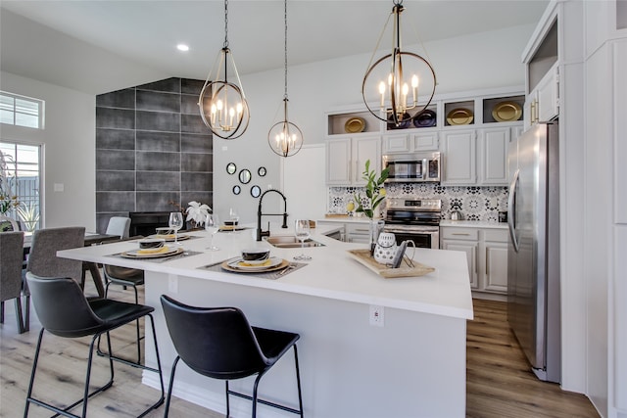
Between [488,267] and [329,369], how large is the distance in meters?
2.87

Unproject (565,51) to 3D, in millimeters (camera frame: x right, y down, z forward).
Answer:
(1658, -1037, 2115)

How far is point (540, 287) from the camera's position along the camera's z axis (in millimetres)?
2227

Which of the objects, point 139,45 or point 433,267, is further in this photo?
point 139,45

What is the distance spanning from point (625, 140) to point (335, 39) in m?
3.85

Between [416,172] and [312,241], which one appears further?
[416,172]

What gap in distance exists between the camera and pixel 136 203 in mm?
6117

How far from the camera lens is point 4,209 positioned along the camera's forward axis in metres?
3.92

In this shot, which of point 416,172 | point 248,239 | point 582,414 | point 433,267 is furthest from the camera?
point 416,172

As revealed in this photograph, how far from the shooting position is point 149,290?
217 cm

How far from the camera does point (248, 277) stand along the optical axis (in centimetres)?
148

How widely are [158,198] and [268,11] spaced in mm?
4033

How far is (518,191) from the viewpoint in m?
2.61

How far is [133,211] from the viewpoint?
607cm

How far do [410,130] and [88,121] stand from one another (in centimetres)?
549

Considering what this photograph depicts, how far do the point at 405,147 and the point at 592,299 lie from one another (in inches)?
112

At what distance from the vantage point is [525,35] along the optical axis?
164 inches

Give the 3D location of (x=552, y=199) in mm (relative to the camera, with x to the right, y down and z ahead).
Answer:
(1607, -66, 2168)

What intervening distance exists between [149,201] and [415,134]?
4.97 metres

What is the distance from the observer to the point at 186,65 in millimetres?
5676

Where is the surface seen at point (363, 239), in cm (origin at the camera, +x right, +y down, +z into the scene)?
(69, 41, 437)

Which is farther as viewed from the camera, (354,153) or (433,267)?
(354,153)

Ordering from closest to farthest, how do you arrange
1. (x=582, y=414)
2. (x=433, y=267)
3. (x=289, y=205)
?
(x=433, y=267), (x=582, y=414), (x=289, y=205)
